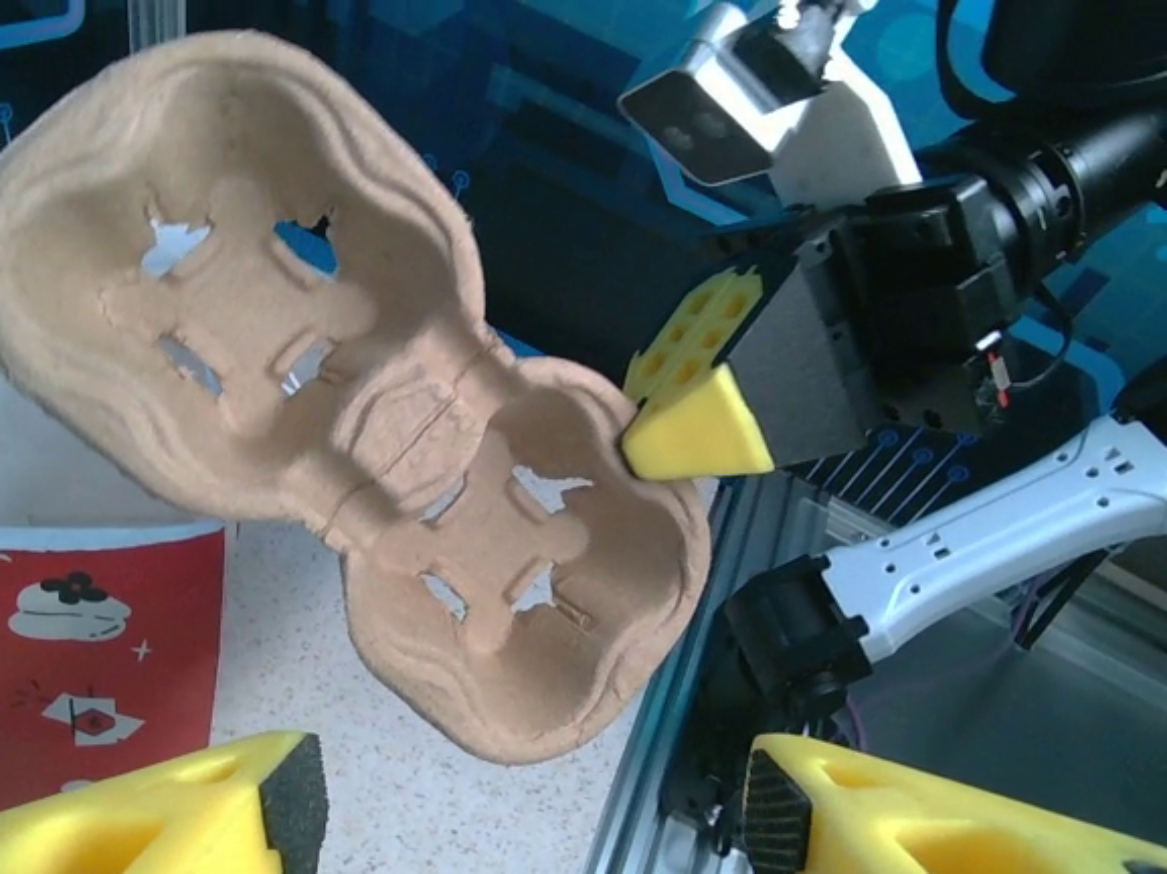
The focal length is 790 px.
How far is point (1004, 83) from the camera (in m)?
0.232
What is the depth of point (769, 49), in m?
0.194
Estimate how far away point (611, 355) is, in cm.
81.9
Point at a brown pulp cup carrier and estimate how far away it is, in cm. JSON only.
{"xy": [229, 132], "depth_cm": 19.4}
